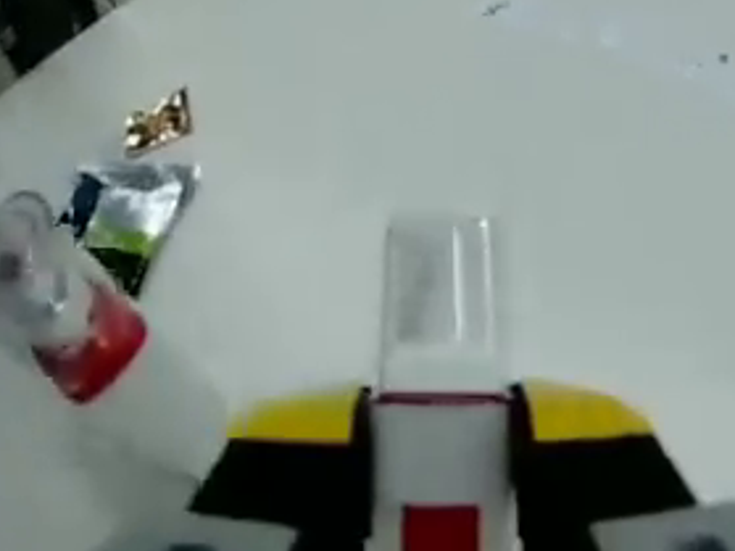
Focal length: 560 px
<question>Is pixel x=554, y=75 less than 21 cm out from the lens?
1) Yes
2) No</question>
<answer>2</answer>
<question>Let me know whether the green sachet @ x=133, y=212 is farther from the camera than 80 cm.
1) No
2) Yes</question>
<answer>1</answer>
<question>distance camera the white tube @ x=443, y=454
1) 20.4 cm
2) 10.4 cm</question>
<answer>2</answer>
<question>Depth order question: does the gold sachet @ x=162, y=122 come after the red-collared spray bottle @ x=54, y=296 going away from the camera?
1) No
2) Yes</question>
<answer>2</answer>
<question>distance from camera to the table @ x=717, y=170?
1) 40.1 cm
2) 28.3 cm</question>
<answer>2</answer>
